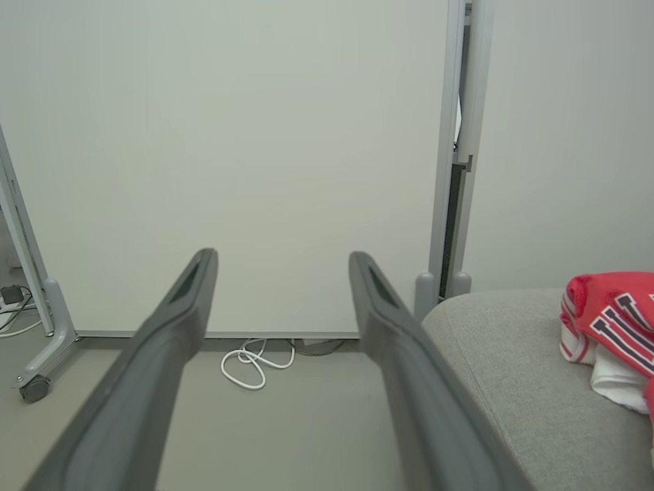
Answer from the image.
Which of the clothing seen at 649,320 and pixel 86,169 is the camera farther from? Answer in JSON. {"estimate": "pixel 86,169"}
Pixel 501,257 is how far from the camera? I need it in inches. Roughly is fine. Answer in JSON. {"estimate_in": 31}
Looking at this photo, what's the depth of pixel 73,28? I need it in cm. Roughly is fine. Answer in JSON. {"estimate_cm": 58}
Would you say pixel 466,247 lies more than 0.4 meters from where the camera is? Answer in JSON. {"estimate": true}
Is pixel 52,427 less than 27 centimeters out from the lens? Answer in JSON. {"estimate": false}
